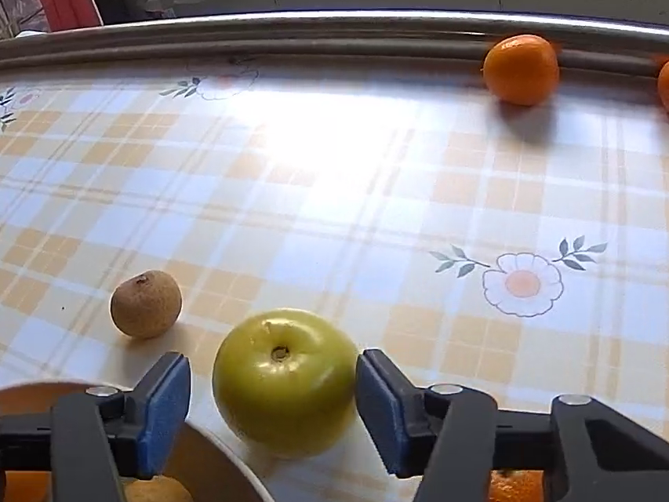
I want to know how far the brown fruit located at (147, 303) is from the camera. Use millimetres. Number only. 215
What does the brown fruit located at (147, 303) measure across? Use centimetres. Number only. 2.9
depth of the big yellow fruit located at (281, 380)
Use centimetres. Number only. 13.9
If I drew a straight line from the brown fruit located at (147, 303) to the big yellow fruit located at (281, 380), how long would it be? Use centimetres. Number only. 9.1
